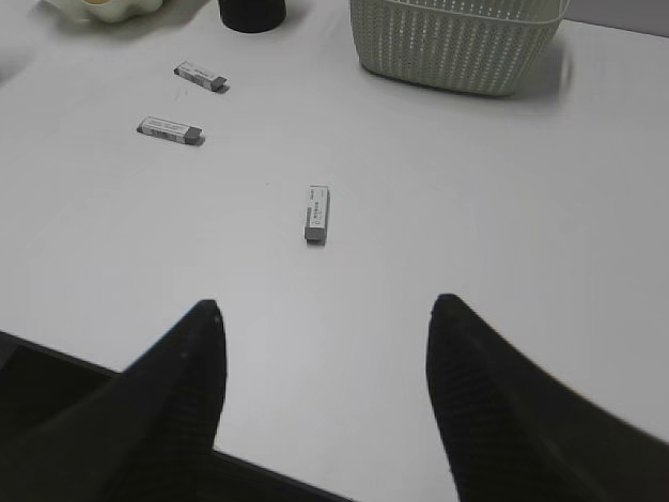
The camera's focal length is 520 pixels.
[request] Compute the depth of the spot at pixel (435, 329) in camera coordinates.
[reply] 11.5 centimeters
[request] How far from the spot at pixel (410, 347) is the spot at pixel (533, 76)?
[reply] 34.1 centimeters
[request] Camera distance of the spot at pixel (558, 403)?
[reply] 7.9 centimeters
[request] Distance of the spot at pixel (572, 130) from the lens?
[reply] 48.9 centimeters
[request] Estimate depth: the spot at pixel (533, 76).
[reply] 53.7 centimeters
